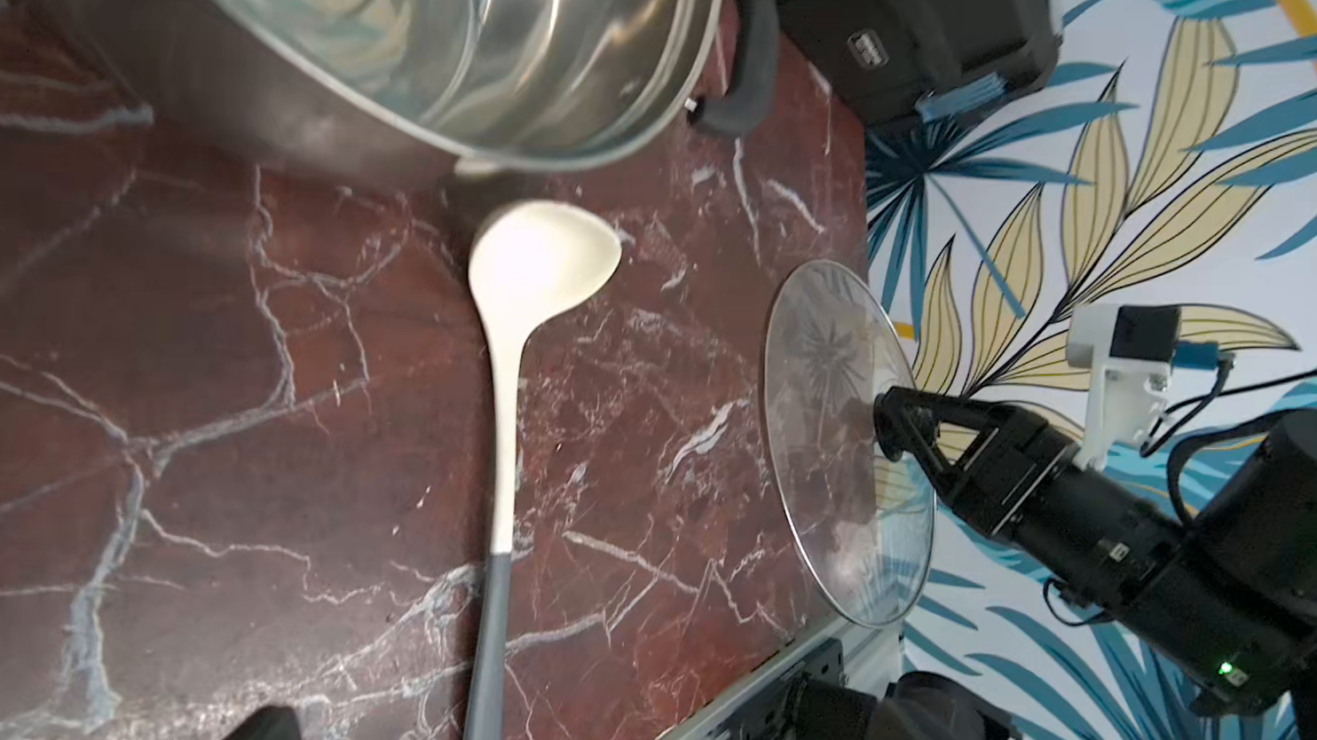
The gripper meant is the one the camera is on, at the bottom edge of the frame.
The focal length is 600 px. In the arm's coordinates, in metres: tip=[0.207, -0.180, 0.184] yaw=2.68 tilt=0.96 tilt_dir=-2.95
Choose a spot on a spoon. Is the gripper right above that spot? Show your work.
Spoon: pixel (547, 253)
Going straight down, the gripper lands at: (217, 565)
Offset right in the picture ≈ 0.123 m
Offset up in the picture ≈ 0.121 m
Picture right, in the arm's axes = (cos(yaw), sin(yaw)) = (cos(2.68), sin(2.68)) = (-0.895, 0.445)
Picture up, in the arm's axes = (-sin(yaw), cos(yaw)) = (-0.445, -0.895)
Move = offset right × picture right + offset up × picture up = 0.123 × (-0.895, 0.445) + 0.121 × (-0.445, -0.895) = (-0.164, -0.054) m
Goal = tip + move = (0.207, -0.180) + (-0.164, -0.054) = (0.043, -0.234) m
Length of the move = √((-0.164)² + (-0.054)²) = 0.173 m
Lined up (within 0.02 m)? 0.173 ≥ 0.02, so no
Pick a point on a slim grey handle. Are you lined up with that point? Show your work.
Slim grey handle: pixel (482, 734)
Going straight down, the gripper lands at: (217, 565)
Offset right in the picture ≈ 0.109 m
Offset up in the picture ≈ -0.090 m
Picture right, in the arm's axes = (cos(yaw), sin(yaw)) = (cos(2.68), sin(2.68)) = (-0.895, 0.445)
Picture up, in the arm's axes = (-sin(yaw), cos(yaw)) = (-0.445, -0.895)
Move = offset right × picture right + offset up × picture up = 0.109 × (-0.895, 0.445) + (-0.090) × (-0.445, -0.895) = (-0.058, 0.129) m
Goal = tip + move = (0.207, -0.180) + (-0.058, 0.129) = (0.149, -0.051) m
Length of the move = √((-0.058)² + 0.129²) = 0.141 m
Lined up (within 0.02 m)? 0.141 ≥ 0.02, so no
